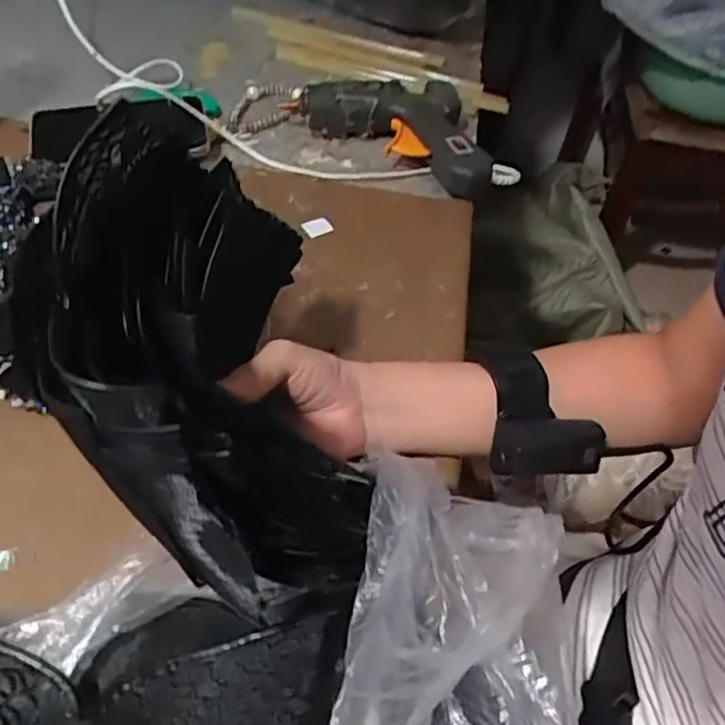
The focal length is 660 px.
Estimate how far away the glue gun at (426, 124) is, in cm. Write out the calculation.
Opposite edges: (309, 84), (519, 182)
True size ≈ 22.2 cm
Size in pixels = √((519 - 309)² + (182 - 84)²) = 232 px
Depth = focal length · true size / size in pixels = 660 · 22.2 / 232 = 63.2 cm
